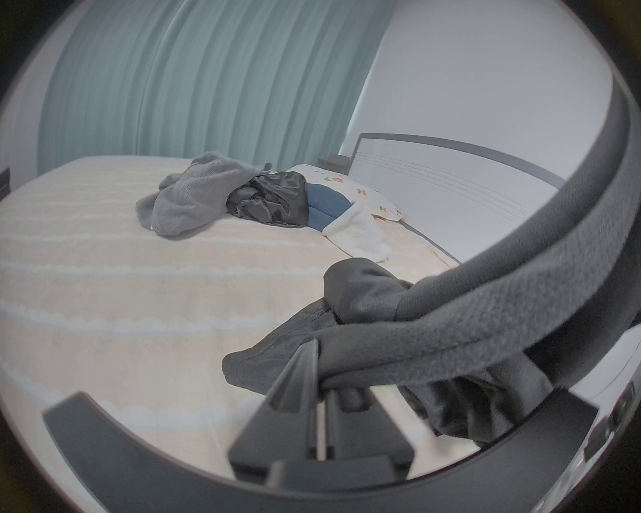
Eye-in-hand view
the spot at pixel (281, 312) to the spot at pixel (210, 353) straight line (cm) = 8
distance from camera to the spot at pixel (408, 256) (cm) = 45
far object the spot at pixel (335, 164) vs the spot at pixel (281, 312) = spot at pixel (335, 164)
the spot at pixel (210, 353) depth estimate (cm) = 11
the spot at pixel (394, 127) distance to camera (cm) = 83
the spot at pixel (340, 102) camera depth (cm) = 116
